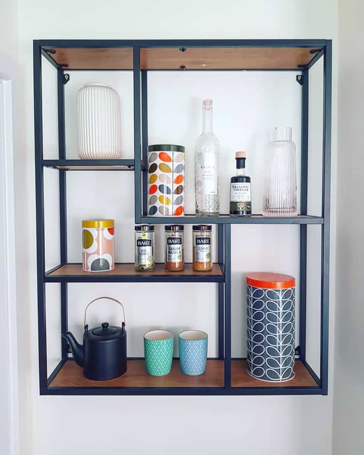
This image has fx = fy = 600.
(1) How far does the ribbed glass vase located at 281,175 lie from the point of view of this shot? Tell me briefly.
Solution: It's about 1.48 m away.
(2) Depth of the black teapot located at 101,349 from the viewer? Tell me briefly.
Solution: 1.45 m from the camera.
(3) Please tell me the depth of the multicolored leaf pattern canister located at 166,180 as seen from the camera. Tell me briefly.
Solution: I'd say 1.44 m.
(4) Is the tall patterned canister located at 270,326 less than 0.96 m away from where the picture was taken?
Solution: No
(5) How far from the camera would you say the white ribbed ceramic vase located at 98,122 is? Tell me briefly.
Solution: About 1.46 m from the camera.
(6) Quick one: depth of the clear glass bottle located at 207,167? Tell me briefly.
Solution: It's roughly 1.46 m from the lens.
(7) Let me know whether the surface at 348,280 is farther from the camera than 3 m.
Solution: No
